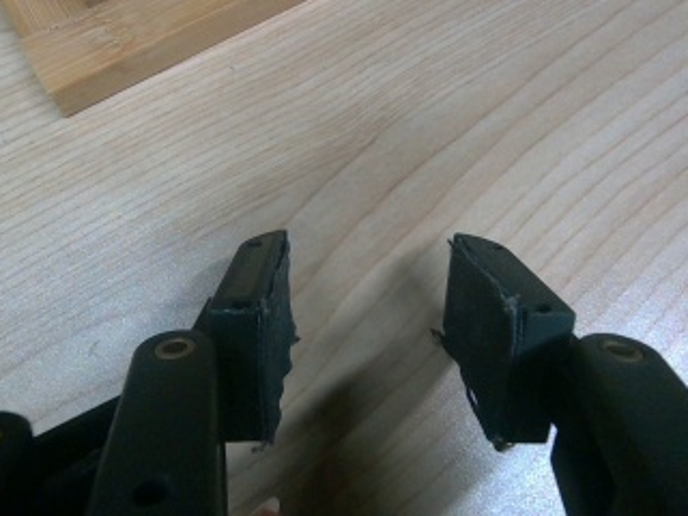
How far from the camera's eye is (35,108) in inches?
4.95

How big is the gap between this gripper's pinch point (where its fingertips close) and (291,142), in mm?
45

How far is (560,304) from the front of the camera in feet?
0.23

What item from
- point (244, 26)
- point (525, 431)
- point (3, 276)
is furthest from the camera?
point (244, 26)

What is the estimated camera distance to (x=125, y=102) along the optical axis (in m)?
0.13

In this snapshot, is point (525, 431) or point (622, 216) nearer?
point (525, 431)

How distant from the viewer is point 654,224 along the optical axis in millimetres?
122

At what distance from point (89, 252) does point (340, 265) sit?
0.205 ft

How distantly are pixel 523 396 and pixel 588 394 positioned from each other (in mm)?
12

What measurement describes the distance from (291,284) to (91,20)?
9.0 cm

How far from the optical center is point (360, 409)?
0.10 meters

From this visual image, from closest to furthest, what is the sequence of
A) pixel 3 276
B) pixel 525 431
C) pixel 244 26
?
pixel 525 431 < pixel 3 276 < pixel 244 26

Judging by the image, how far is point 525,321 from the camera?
7.0cm

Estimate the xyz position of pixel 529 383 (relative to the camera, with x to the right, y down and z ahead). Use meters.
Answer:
(0.029, 0.019, 0.073)

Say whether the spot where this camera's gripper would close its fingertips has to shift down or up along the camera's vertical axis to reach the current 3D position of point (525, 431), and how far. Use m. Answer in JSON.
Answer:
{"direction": "down", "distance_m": 0.020}

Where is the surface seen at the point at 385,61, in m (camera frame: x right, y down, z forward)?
(0.012, -0.057, 0.136)

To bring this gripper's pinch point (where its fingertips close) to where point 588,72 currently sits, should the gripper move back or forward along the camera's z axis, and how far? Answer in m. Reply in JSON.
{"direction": "forward", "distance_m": 0.024}

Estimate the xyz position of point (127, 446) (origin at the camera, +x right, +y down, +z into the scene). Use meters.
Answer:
(-0.025, 0.021, 0.052)

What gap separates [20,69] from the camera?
5.10 inches

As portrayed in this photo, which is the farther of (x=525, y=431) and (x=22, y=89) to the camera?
(x=22, y=89)

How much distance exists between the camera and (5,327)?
0.11 m

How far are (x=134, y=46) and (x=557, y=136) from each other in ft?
0.38

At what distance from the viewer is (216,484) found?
4.8 centimetres

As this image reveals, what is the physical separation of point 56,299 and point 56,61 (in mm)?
62

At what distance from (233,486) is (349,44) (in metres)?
0.12

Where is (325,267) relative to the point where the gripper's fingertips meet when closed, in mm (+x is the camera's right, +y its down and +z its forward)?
(-10, -5, 1)
